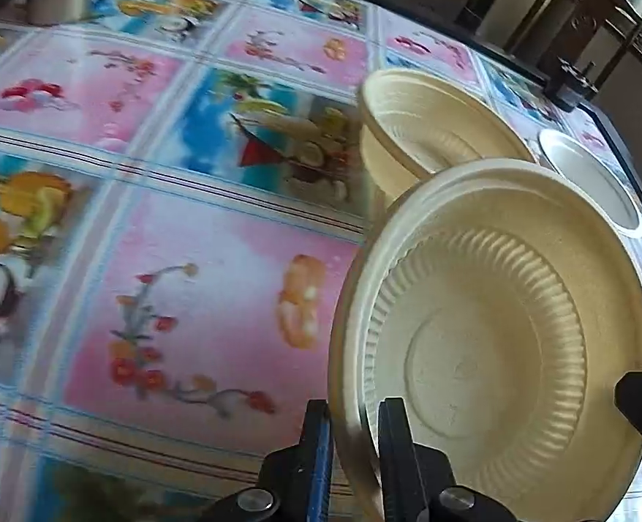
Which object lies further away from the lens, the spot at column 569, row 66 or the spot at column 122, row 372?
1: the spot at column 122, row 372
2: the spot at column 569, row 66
2: the spot at column 569, row 66

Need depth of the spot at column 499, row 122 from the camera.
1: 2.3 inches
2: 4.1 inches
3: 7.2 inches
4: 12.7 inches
4: 12.7 inches

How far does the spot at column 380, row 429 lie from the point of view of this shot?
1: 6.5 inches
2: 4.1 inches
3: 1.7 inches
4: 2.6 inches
2: 4.1 inches

